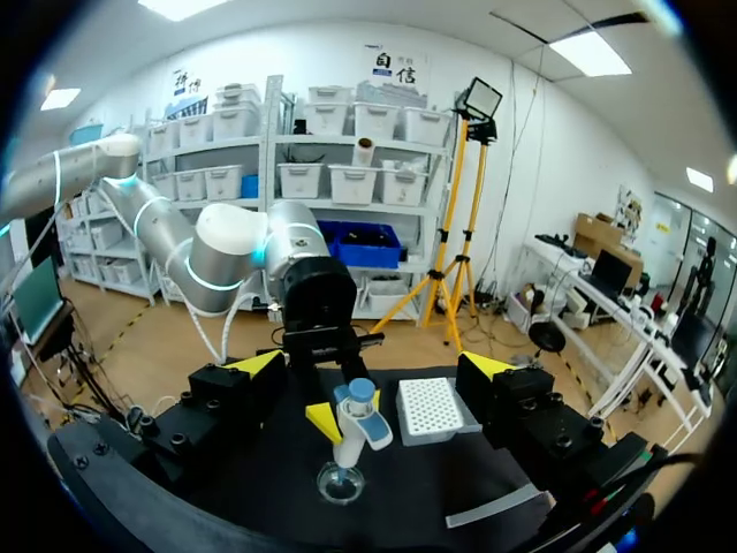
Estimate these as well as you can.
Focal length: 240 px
i need the depth for the spot at pixel (x=379, y=95)
Answer:
1.62 metres
i need the depth for the spot at pixel (x=502, y=171)
Answer:
1.96 metres
i need the depth for the spot at pixel (x=194, y=175)
Answer:
1.28 metres
i need the depth for the spot at pixel (x=541, y=313)
Answer:
1.85 metres
